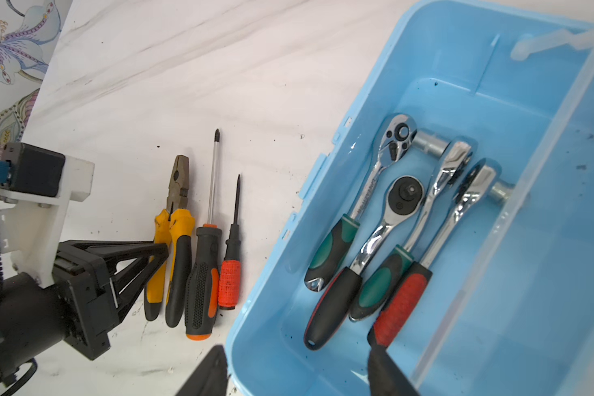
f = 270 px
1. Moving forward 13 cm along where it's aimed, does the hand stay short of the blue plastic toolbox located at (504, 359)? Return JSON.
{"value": false}
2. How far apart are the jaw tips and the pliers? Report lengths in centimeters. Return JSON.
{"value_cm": 22.7}
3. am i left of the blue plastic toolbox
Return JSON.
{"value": true}
